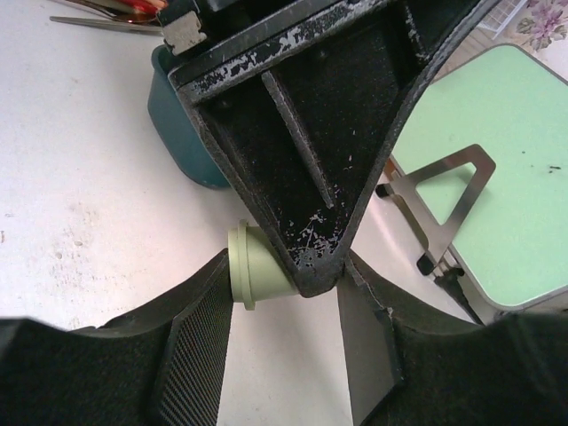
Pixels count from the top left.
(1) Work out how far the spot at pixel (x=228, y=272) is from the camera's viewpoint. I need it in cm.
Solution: 12.7 cm
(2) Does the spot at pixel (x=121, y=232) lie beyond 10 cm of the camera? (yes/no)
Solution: yes
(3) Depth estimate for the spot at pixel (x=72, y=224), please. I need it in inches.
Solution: 10.0 in
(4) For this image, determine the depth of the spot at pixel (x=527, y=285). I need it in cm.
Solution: 37.5 cm
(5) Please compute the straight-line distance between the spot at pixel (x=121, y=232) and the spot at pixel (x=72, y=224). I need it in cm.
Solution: 3.4 cm
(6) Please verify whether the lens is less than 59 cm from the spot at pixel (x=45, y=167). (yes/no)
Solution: yes
